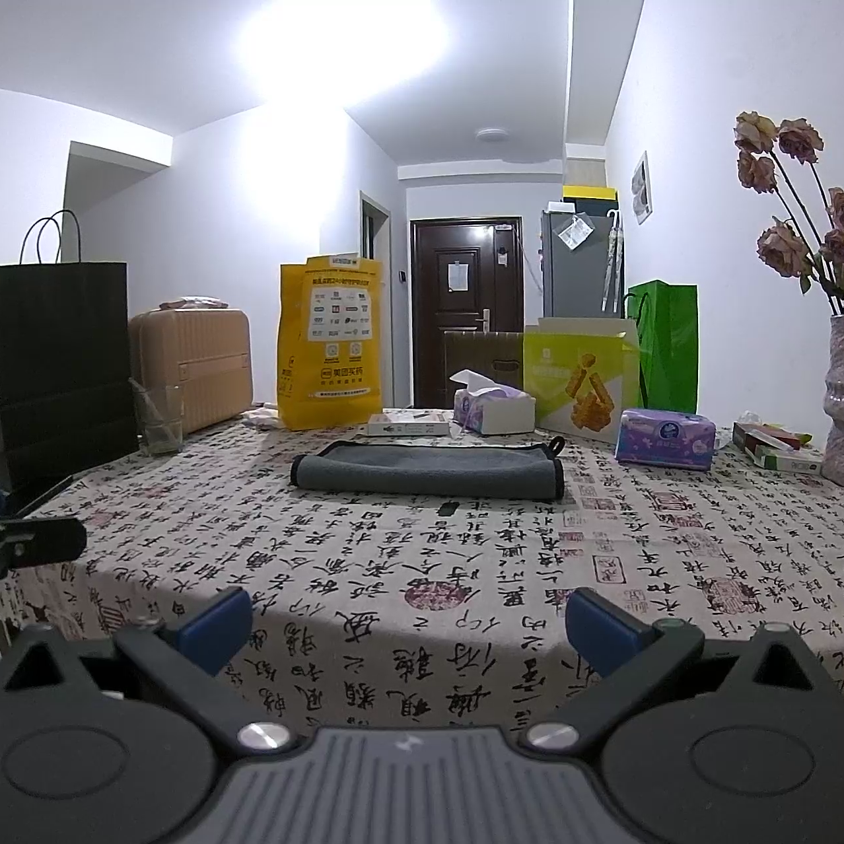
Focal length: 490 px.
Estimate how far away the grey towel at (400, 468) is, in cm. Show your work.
Physical span ≈ 28.6 cm
Edge pixels: (292, 468), (561, 468)
Apparent span = 561 - 292 = 269 px
Distance = focal length · physical span / apparent span = 490 · 28.6 / 269 = 52.1 cm
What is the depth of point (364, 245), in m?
3.887
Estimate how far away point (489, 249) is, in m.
4.719
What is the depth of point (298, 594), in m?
0.315
